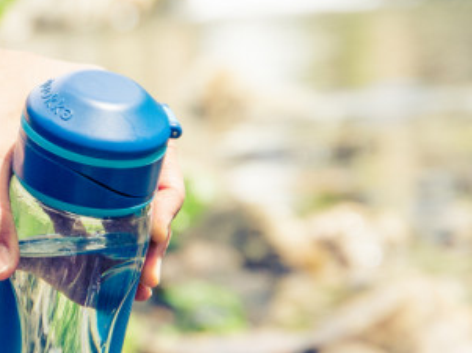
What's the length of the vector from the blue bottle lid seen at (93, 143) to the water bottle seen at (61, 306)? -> 4 in
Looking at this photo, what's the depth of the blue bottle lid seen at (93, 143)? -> 26 in
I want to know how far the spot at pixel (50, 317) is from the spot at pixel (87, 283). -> 1 in
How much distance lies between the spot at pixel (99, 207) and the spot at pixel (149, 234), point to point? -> 2 in
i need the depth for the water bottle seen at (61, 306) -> 29 in
